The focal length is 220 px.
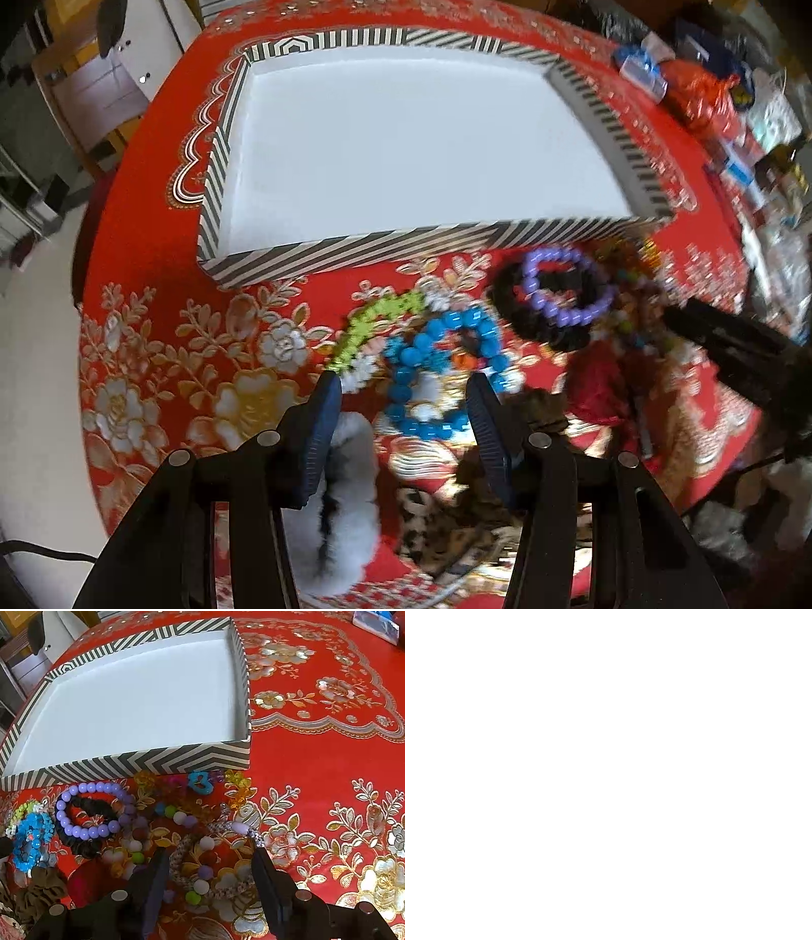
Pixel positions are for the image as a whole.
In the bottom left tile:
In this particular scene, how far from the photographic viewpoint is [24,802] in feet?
0.661

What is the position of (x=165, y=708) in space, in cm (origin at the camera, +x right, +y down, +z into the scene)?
(-3.7, -6.9, 21.4)

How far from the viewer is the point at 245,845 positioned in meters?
0.138

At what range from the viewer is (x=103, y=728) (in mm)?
220

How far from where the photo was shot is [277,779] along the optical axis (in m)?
0.157

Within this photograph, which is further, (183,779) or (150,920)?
(183,779)

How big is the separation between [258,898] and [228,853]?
3.7cm

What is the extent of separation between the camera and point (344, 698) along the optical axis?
18.8cm

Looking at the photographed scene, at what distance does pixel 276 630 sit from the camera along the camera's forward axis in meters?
0.278

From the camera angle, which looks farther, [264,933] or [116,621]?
[116,621]

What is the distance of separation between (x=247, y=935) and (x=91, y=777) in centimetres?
17.4

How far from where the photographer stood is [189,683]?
0.747 ft

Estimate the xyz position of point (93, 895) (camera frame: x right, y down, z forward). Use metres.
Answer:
(-0.083, 0.088, 0.132)

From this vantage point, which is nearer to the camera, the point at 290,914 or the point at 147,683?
the point at 290,914

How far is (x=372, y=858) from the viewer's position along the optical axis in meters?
0.113

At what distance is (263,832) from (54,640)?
1021mm

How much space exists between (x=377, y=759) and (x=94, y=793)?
0.255 metres
